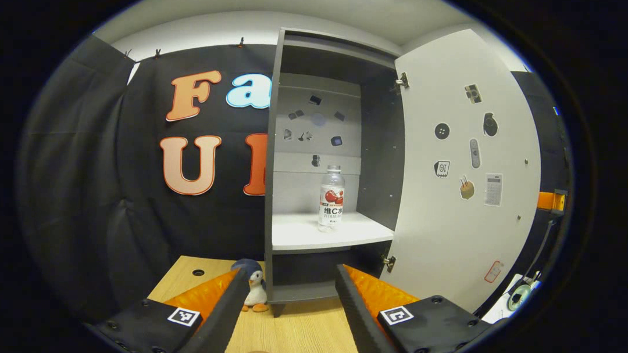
**Question:** How far back from the lens is the small plush penguin near (255, 290)?
[A] 18.3 inches [B] 9.7 inches
**Answer:** [A] 18.3 inches

**Question:** Estimate depth: the white shelf near (303, 237).
[A] 17.5 inches [B] 9.1 inches
**Answer:** [A] 17.5 inches

**Question:** Depth estimate for point (214, 72), please.
[A] 48.6 inches [B] 29.1 inches
**Answer:** [B] 29.1 inches

**Question:** What's the depth to point (385, 66)?
[A] 34.3 inches [B] 18.1 inches
**Answer:** [B] 18.1 inches

**Question:** I need to know which of point (380, 129) and point (325, 123) is farther from the camera.
[A] point (325, 123) [B] point (380, 129)
**Answer:** [A] point (325, 123)

**Question:** i need the depth for point (425, 118)
[A] 28.4 inches [B] 53.5 inches [C] 8.0 inches [D] 15.1 inches
**Answer:** [D] 15.1 inches

**Question:** Depth estimate for point (402, 265), please.
[A] 9.2 inches [B] 49.2 inches [C] 28.1 inches [D] 16.1 inches
**Answer:** [D] 16.1 inches

**Question:** Report the depth value at point (296, 182).
[A] 41.4 inches [B] 26.7 inches
**Answer:** [B] 26.7 inches

